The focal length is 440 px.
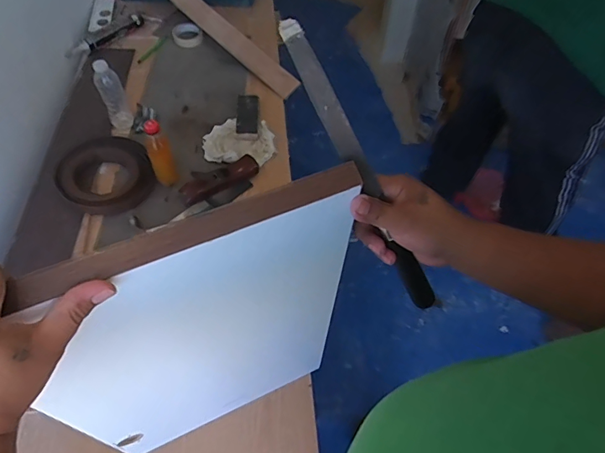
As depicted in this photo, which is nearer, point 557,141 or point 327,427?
point 557,141

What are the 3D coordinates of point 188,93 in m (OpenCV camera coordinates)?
(-0.325, -0.381, 1.267)

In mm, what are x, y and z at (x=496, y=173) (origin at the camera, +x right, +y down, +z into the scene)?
(740, -202, 1695)

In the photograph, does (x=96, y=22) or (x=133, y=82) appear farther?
(x=96, y=22)

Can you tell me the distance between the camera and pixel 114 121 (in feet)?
3.81

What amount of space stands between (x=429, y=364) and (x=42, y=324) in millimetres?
1348

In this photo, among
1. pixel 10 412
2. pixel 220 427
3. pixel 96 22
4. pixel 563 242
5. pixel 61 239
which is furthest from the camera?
pixel 96 22

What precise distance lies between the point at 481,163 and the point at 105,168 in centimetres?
132.5

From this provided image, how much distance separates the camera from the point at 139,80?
1277 mm

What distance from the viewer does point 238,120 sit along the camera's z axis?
3.811ft

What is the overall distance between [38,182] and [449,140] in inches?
53.38

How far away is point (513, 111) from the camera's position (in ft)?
3.63

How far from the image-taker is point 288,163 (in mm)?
1141

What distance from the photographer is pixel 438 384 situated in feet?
1.21

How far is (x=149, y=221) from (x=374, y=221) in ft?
2.34

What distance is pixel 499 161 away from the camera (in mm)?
1637

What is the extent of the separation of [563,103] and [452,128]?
56.7 centimetres

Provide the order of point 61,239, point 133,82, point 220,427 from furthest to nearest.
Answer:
point 133,82
point 61,239
point 220,427

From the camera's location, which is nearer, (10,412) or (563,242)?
(10,412)

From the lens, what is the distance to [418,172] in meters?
1.84

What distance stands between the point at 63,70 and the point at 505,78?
1204 mm

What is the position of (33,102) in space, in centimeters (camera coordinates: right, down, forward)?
(-70.2, -32.4, 115.8)

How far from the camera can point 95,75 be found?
106.0cm
